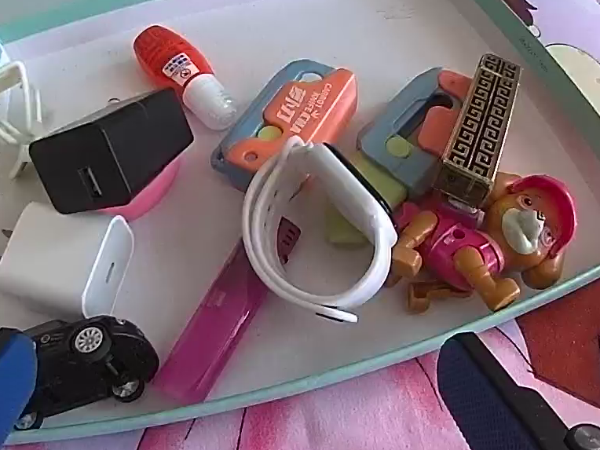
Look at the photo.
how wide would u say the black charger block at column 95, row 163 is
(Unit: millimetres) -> 31 millimetres
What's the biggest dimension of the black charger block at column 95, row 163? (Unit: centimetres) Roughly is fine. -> Roughly 6 centimetres at its longest.
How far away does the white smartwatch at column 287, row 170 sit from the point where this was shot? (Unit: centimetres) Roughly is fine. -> About 17 centimetres.
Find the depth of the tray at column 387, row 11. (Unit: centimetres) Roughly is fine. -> I'd estimate 27 centimetres.
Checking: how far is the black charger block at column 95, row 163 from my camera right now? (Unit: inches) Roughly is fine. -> I'd say 6 inches.
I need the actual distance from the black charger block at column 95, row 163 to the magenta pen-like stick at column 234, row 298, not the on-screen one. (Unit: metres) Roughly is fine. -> Somewhere around 0.07 metres.
